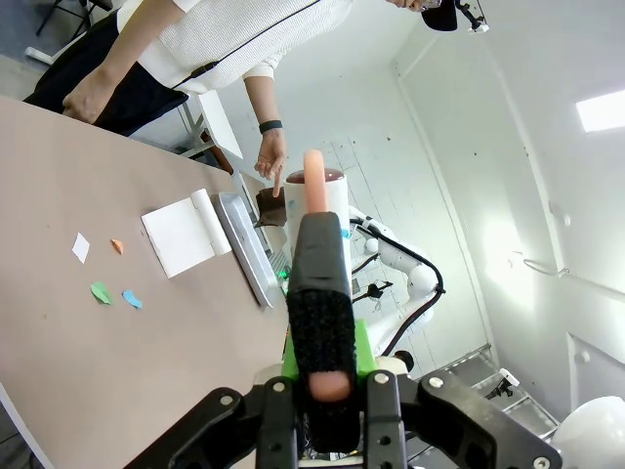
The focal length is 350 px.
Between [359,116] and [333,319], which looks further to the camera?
[359,116]

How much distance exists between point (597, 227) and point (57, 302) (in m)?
2.507

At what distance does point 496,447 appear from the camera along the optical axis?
0.068 meters

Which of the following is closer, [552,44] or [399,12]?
[552,44]

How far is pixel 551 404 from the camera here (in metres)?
2.925

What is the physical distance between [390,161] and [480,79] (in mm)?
1657

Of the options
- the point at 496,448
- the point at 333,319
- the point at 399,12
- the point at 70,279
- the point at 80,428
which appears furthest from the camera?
the point at 399,12

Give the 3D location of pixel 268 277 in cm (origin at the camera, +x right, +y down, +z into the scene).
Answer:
(-17.8, 8.8, 121.4)

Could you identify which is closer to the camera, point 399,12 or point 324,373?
point 324,373

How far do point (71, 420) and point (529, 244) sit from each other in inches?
123.53

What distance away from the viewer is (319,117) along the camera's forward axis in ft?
12.632

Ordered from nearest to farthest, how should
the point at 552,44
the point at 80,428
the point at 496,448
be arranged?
the point at 496,448
the point at 80,428
the point at 552,44

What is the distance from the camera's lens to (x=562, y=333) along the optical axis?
249.9 cm

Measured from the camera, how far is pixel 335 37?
9.538 ft

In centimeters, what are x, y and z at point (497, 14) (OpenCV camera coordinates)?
(119.4, -159.6, 176.4)

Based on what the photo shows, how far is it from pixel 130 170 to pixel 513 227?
306.1 centimetres

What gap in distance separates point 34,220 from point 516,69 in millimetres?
2594

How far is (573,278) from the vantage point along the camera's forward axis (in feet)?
7.077

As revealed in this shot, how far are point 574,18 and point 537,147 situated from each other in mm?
1020

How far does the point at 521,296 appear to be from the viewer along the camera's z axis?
10.010ft

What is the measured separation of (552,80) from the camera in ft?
5.367

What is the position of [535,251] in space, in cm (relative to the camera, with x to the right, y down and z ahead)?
(181.2, -1.0, 257.7)

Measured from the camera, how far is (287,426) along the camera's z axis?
84 mm
